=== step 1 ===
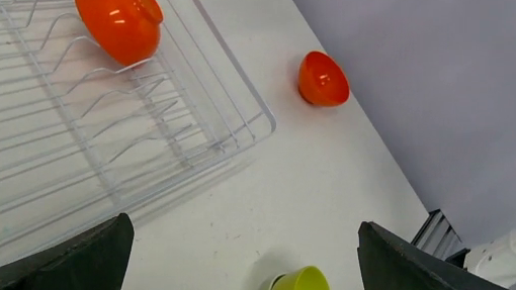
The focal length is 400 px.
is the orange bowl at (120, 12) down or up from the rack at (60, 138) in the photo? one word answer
up

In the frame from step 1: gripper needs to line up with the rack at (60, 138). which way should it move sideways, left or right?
left

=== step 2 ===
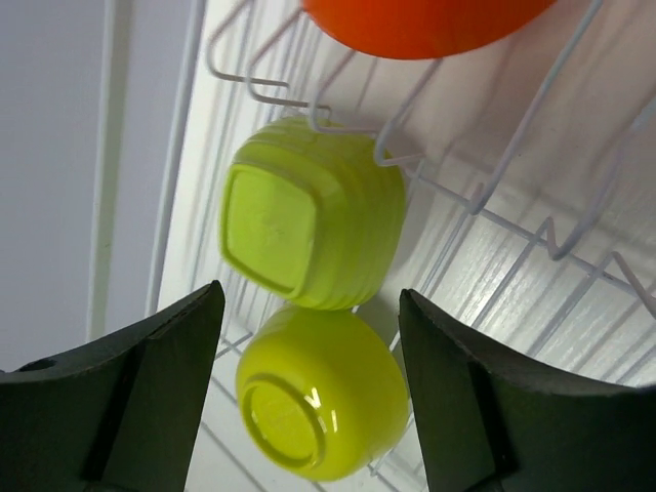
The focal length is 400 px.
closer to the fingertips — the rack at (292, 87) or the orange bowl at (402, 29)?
the orange bowl

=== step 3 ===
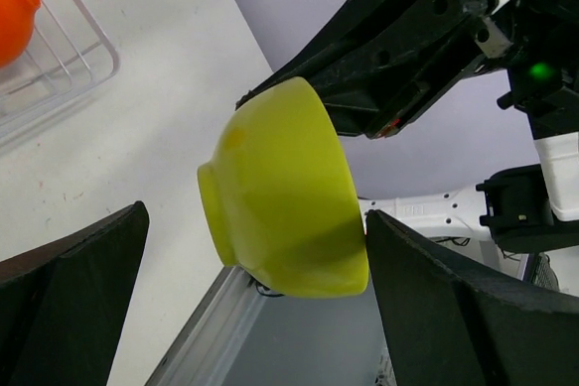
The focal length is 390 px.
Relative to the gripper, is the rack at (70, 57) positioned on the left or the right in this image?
left

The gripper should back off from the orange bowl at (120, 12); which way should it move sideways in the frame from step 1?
right

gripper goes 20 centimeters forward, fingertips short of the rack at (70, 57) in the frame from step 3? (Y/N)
Y

